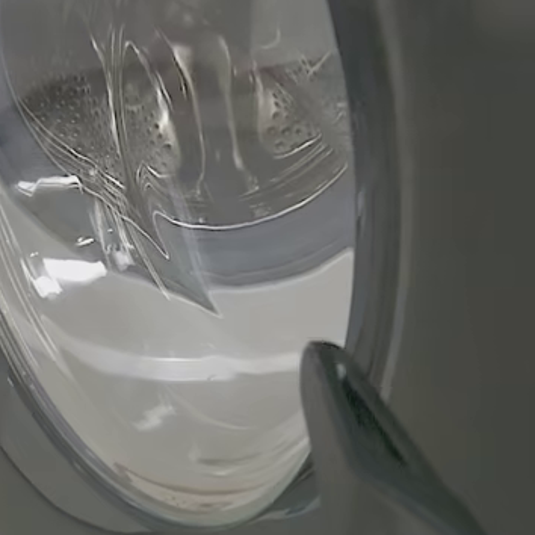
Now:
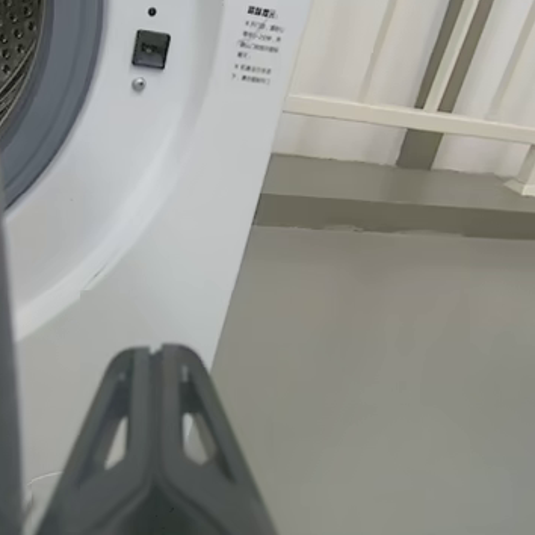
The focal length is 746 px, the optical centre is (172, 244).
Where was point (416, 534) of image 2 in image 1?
out of view
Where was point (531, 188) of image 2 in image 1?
out of view
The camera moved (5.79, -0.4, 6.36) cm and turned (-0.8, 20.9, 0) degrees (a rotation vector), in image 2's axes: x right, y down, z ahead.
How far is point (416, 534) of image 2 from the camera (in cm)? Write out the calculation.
In image 1: out of view, so can't triangulate
Depth by eye ~ 77.4 cm
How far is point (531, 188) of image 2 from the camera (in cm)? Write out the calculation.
In image 1: out of view, so can't triangulate
Depth by eye ~ 171.2 cm
